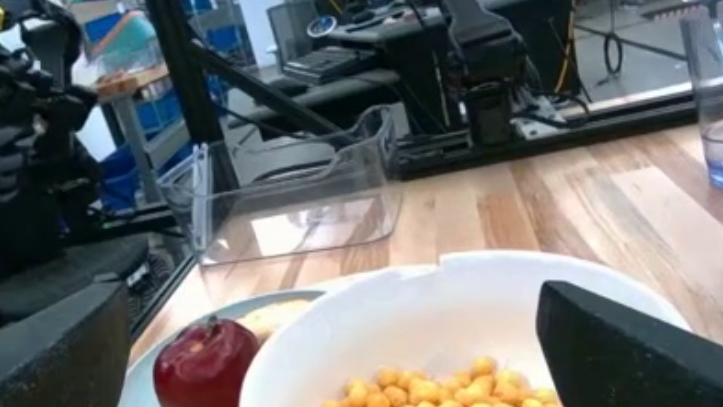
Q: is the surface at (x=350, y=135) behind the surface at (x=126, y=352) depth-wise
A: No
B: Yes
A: B
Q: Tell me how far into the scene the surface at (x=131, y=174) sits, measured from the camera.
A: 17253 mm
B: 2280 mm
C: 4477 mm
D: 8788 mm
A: B
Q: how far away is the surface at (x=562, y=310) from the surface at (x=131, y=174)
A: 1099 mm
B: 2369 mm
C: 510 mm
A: B
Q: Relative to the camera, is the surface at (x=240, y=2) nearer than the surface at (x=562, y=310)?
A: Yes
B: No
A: B
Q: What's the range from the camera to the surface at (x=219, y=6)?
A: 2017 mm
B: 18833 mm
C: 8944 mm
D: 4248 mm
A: D
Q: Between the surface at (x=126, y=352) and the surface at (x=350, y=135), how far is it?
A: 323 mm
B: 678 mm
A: B
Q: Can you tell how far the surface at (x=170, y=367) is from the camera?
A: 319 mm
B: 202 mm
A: A
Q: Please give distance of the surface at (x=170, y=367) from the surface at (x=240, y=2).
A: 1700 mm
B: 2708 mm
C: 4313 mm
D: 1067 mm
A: C
